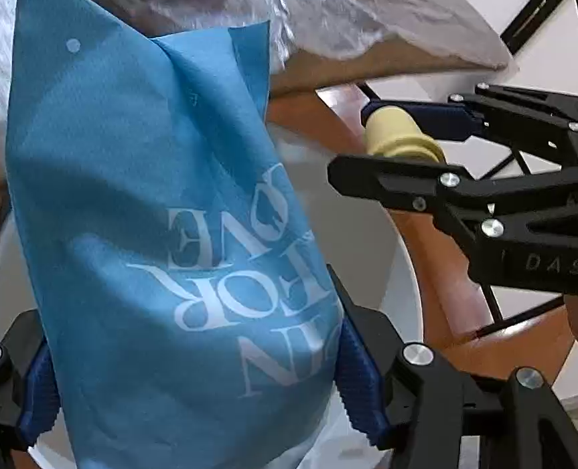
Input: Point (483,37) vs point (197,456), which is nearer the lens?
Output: Point (197,456)
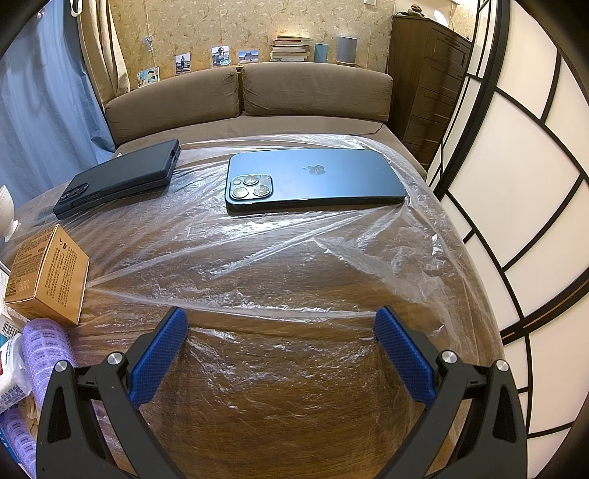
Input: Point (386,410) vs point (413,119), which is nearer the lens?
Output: Point (386,410)
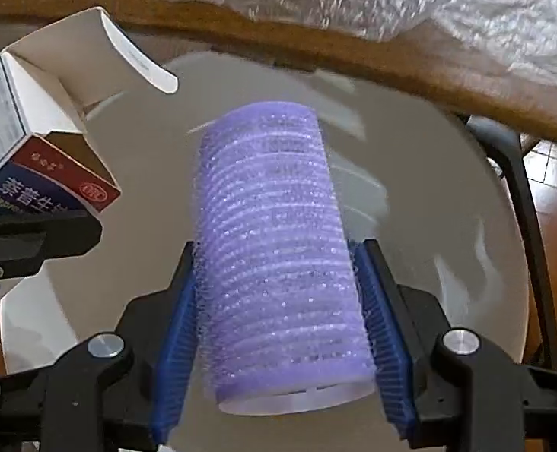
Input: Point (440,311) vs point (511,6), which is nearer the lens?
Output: Point (440,311)
